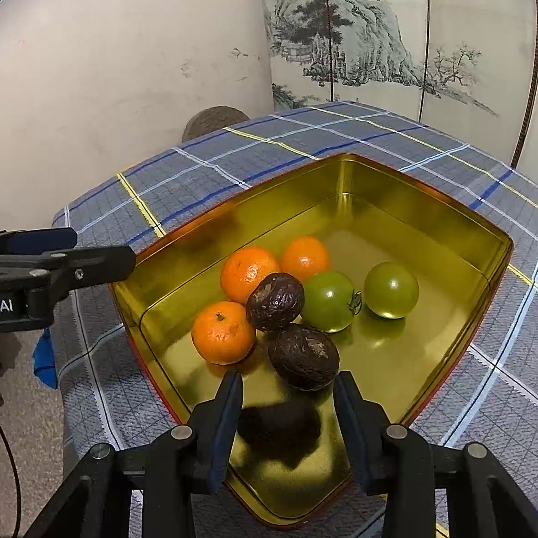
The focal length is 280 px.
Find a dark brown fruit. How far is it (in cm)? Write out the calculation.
Position in the image: (274, 304)
Opposite edges: (256, 328), (295, 278)
Size in the image = sqrt((295 - 256)^2 + (328 - 278)^2) = 63 px
Real size: about 3.3 cm
Depth = focal length * real size / size in the image = 280 * 3.3 / 63 = 14.7 cm
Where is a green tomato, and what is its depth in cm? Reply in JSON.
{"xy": [390, 286], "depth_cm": 15.8}
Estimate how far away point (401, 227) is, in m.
0.232
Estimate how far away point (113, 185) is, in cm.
35.5
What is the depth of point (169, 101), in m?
1.120
